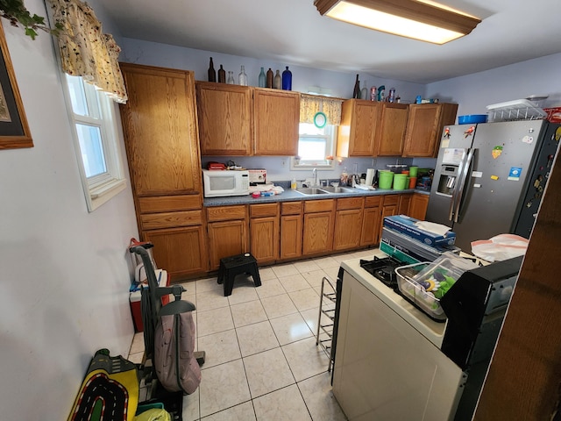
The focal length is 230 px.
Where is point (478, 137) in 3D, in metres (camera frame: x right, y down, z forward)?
(2.30, -0.85, 2.65)

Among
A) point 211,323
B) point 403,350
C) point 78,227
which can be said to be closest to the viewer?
point 403,350

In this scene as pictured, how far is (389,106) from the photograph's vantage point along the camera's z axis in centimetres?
332

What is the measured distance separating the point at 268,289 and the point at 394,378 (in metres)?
1.70

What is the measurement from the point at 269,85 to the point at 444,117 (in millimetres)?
2611

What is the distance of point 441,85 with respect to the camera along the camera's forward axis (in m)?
3.62

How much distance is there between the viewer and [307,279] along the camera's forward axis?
2.74 metres

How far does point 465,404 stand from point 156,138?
8.59ft

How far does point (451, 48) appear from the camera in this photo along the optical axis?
94.6 inches

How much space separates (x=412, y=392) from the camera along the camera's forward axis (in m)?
0.87

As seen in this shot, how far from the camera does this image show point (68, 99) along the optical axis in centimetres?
115

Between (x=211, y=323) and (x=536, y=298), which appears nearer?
(x=536, y=298)

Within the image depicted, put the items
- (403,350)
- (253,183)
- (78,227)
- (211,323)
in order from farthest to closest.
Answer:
(253,183)
(211,323)
(78,227)
(403,350)

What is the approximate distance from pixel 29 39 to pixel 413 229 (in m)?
1.89

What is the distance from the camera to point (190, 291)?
2484 millimetres

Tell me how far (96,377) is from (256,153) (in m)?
2.35

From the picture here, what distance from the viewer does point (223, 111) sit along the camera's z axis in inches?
99.7

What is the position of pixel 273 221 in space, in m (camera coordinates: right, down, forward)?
(-0.09, 0.14, 2.82)

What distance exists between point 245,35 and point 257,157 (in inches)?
52.4

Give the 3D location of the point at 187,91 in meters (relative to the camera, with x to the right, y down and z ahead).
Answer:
(-0.88, -1.13, 2.17)

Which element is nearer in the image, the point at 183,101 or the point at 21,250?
the point at 21,250

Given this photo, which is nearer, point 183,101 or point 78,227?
point 78,227

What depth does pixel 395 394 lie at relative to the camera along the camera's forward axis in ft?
3.09
